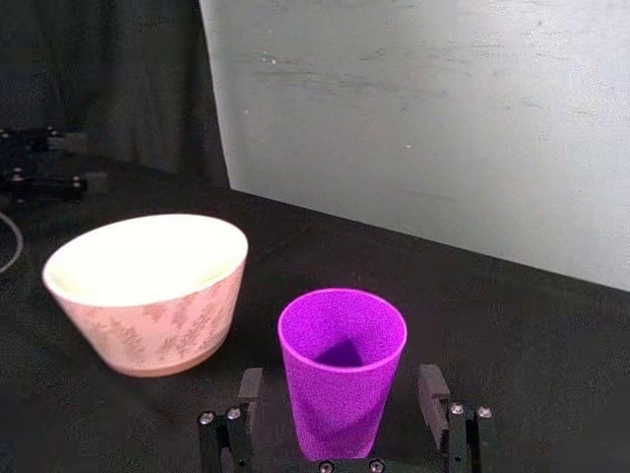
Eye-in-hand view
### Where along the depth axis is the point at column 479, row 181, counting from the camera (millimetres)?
705 mm or so.

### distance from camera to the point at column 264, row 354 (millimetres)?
Looks like 305 mm.

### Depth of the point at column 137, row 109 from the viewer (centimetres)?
Close to 88.1 cm.

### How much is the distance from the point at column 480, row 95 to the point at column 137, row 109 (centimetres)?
About 72.5 cm apart.

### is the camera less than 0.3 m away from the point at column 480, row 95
no

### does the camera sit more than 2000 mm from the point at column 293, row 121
no

